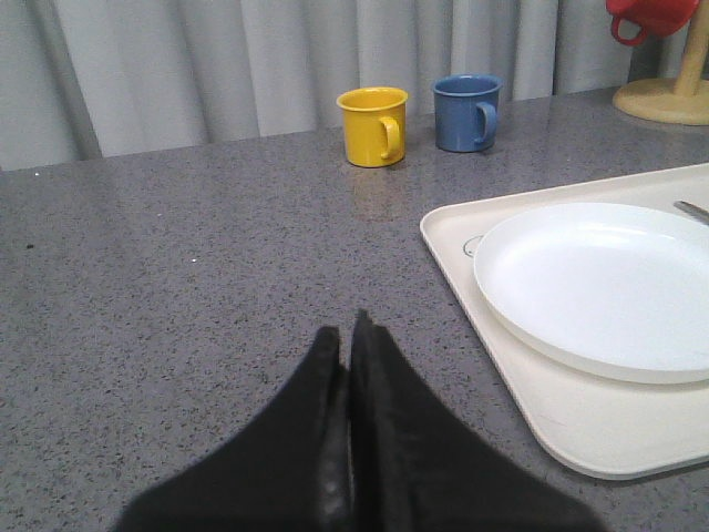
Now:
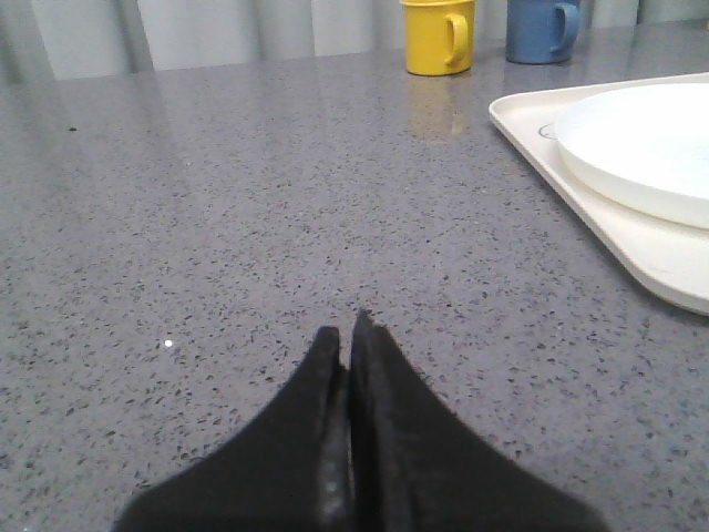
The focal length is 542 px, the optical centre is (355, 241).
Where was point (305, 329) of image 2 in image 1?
hidden
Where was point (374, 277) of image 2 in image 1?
hidden
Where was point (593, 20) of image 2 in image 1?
[513, 94]
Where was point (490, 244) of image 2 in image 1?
hidden
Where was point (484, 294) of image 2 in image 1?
hidden
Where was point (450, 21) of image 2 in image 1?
[383, 124]
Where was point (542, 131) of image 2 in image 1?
[466, 247]
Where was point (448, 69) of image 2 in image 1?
[384, 162]
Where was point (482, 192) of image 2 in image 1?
[415, 327]
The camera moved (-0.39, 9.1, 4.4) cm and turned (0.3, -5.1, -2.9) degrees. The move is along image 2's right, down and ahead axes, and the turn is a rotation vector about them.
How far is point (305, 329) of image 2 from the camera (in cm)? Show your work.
In image 1: hidden, so can't triangulate
Estimated depth ≈ 21.9 cm
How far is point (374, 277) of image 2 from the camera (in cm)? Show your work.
In image 1: hidden, so can't triangulate
Estimated depth ≈ 24.7 cm
